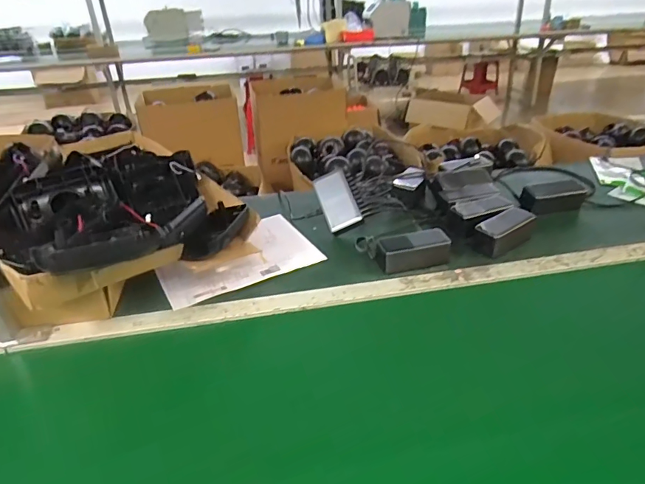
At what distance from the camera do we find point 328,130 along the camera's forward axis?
2.45 meters

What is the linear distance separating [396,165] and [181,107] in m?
1.13

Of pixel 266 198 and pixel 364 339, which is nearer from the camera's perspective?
pixel 364 339

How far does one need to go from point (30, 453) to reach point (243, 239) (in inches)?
18.87

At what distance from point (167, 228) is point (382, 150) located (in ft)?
4.86

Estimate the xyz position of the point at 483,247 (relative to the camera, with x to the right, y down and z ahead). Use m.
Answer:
(0.301, 0.010, 0.859)

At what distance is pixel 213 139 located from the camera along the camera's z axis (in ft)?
7.75

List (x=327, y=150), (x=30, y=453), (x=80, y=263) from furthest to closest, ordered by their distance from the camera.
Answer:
1. (x=327, y=150)
2. (x=30, y=453)
3. (x=80, y=263)

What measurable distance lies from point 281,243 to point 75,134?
1657 mm

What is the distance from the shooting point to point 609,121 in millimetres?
2116

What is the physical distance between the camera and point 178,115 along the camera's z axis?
7.598ft

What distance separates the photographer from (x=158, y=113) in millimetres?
2306

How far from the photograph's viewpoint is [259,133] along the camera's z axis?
244.9cm

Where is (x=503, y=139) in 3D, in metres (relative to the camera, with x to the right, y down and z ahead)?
(0.839, -0.474, 2.124)

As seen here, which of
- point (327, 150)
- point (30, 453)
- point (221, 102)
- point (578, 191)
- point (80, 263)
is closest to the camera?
point (80, 263)

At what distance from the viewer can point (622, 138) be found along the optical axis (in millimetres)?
2104

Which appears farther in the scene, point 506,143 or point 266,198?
point 506,143

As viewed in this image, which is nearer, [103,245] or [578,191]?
[103,245]

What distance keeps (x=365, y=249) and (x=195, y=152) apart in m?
1.80

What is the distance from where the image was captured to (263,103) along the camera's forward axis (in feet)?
7.89

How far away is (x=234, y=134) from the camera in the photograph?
235.6 centimetres

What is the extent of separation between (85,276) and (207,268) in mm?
171

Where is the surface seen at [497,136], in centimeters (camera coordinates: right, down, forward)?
(84.3, -50.6, 220.5)
